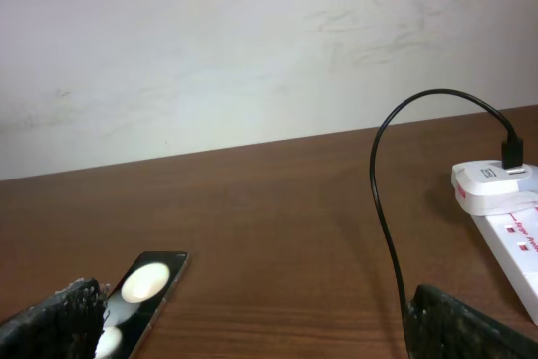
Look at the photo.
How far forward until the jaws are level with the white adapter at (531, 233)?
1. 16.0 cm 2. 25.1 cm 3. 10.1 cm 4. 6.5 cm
1
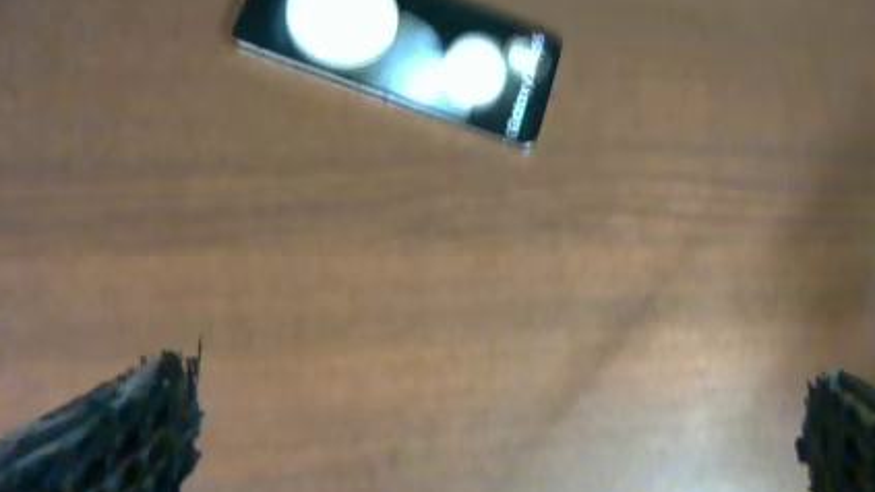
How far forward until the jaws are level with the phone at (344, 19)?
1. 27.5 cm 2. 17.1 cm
1
